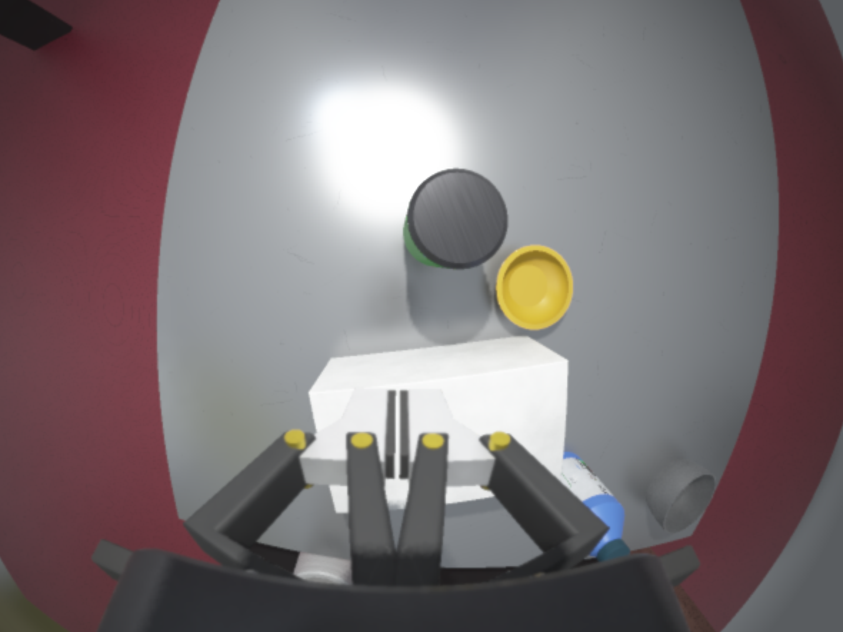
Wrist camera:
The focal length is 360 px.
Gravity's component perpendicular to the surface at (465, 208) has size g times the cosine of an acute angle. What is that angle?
0°
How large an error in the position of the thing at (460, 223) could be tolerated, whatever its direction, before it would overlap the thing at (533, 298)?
3.2 centimetres
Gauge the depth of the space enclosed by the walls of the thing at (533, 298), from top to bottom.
2.1 centimetres
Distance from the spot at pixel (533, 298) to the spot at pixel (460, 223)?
16.5 centimetres
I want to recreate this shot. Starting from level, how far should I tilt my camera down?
80°
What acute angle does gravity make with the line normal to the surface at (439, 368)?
90°
